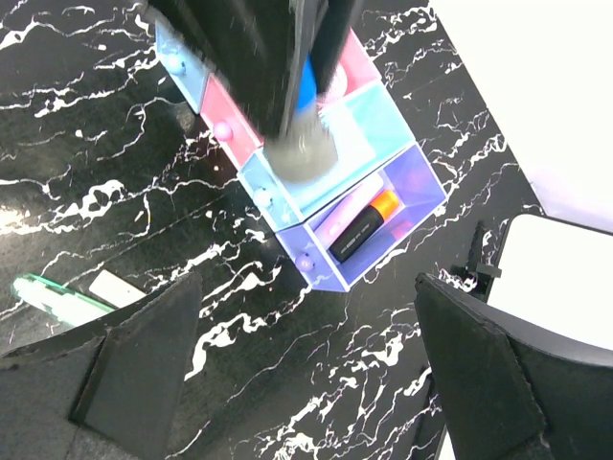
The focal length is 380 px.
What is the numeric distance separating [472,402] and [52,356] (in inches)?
3.83

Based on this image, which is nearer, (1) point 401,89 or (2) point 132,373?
(2) point 132,373

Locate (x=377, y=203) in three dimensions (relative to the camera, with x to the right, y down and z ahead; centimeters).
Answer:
(7.8, -3.5, 43.6)

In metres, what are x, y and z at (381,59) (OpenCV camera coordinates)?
(0.095, -0.231, 0.495)

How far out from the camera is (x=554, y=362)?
6.4cm

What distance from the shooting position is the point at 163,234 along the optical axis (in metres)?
0.358

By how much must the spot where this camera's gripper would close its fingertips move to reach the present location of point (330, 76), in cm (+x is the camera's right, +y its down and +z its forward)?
(1.0, -8.3, 0.2)

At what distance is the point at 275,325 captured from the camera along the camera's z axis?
38.8cm

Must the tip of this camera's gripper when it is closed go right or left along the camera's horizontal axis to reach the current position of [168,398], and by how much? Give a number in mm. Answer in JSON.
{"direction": "left", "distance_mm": 42}

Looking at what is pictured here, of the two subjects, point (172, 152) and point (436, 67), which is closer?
point (172, 152)

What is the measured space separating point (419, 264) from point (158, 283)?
0.305 m

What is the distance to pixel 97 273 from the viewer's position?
331 mm

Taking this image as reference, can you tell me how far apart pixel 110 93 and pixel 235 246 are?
18.9 cm

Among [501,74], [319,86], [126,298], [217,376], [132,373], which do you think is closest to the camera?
[132,373]

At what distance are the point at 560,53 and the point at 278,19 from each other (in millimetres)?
500

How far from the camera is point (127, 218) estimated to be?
34.7 centimetres

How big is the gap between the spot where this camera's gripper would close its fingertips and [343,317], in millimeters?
284

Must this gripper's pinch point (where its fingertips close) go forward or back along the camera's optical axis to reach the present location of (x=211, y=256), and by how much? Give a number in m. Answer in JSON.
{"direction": "forward", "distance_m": 0.223}

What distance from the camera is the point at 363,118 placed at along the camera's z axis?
439 mm

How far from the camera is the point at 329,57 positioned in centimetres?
14.4

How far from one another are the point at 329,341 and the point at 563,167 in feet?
1.374

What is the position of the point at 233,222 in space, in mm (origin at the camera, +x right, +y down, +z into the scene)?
(-79, -12, 386)

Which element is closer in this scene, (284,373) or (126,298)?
(126,298)

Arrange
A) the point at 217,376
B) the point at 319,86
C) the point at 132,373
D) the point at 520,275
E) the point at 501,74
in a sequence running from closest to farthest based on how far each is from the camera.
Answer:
the point at 132,373 → the point at 319,86 → the point at 217,376 → the point at 520,275 → the point at 501,74

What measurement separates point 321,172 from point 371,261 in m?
0.225

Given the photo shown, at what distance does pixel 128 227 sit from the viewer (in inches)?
13.64

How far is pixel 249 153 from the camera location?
0.347m
